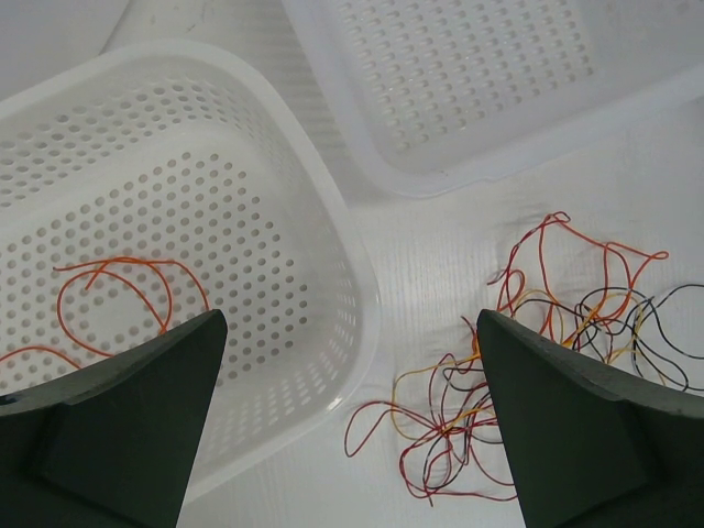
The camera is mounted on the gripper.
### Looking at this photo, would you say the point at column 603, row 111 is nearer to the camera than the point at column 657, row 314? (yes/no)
yes

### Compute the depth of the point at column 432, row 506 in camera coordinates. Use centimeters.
33.4

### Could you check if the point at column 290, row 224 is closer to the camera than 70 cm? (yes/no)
yes

